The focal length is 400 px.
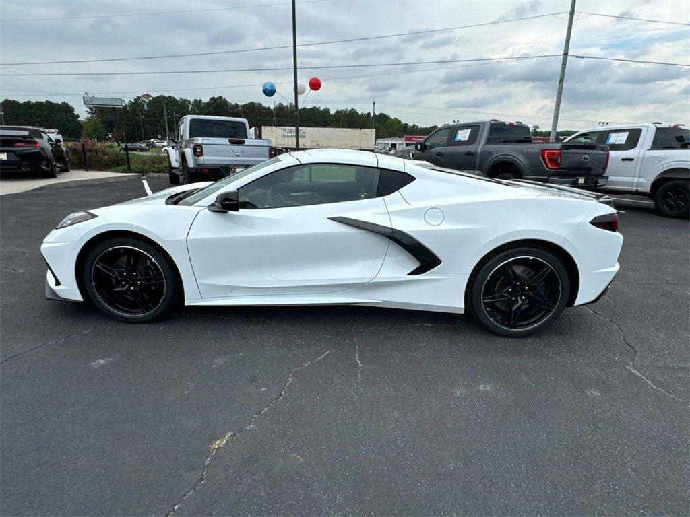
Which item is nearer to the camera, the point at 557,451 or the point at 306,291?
the point at 557,451

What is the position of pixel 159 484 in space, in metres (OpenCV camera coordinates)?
(-0.83, 1.01, 1.80)

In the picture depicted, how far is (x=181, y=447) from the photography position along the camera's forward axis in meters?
2.02

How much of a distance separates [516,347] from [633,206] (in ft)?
30.6

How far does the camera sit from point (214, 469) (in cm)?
189

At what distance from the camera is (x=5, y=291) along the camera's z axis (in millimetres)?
3889

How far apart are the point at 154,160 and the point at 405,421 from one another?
20217mm

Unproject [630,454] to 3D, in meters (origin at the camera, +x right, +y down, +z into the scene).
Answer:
(1.44, 0.98, 2.04)

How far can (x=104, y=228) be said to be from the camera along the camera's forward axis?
3.08 m

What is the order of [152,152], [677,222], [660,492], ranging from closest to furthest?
[660,492]
[677,222]
[152,152]

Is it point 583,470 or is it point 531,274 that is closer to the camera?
point 583,470

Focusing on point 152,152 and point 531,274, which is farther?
point 152,152

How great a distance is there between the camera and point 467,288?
3143 millimetres

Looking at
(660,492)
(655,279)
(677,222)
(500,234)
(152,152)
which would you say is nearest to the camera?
(660,492)

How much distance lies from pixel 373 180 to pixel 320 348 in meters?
1.35

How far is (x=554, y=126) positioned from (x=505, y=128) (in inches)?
396

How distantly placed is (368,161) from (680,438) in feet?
8.45

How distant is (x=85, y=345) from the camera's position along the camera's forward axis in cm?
294

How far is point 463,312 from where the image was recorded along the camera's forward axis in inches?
125

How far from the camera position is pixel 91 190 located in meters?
11.2

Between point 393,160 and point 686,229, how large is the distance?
23.7 feet

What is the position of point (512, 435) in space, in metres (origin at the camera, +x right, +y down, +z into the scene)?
(0.89, 0.94, 2.15)

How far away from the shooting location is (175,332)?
10.3 feet
